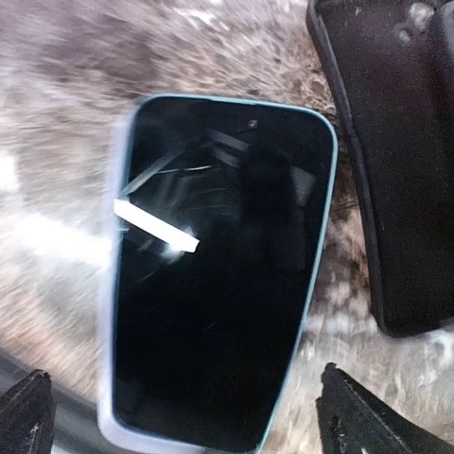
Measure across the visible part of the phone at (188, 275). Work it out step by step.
True span: about 7.4 cm
Opposite edges: (108, 264), (312, 293)
Span in pixels = sqrt((312 - 108)^2 + (293 - 264)^2) = 206 px
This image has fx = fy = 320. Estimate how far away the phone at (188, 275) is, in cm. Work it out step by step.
Depth = focal length * true span / span in pixels = 320 * 7.4 / 206 = 11.5 cm
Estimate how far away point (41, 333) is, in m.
0.140
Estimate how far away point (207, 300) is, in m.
0.112
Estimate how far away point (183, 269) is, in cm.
11.2
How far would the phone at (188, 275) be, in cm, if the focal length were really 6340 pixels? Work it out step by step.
Depth = focal length * true span / span in pixels = 6340 * 7.4 / 206 = 227.7 cm
